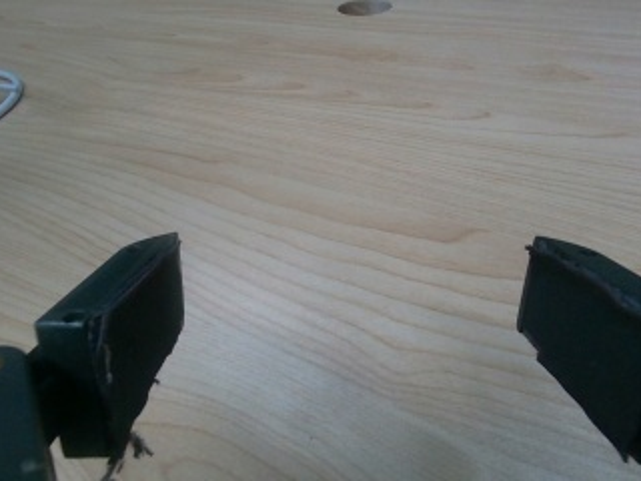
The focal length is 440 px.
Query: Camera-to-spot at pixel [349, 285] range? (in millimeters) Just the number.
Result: 163
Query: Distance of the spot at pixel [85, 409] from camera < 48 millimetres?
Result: Nope.
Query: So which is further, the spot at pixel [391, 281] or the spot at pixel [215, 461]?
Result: spot at pixel [391, 281]
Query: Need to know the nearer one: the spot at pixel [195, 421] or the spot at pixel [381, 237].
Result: spot at pixel [195, 421]
